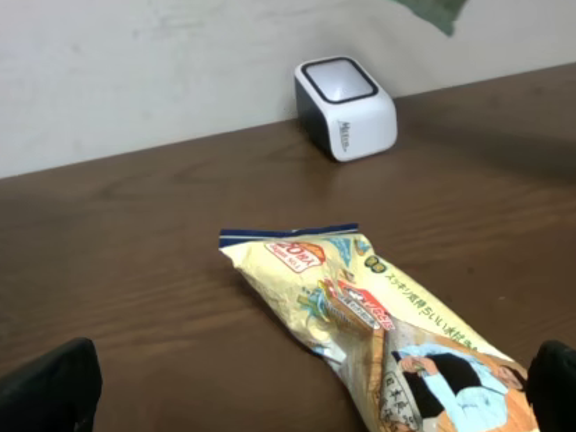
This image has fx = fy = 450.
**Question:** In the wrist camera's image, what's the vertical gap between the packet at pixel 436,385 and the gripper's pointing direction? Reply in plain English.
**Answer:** 89 mm down in the wrist view.

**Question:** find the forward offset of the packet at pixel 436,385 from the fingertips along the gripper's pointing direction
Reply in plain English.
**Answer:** Around 75 mm forward.

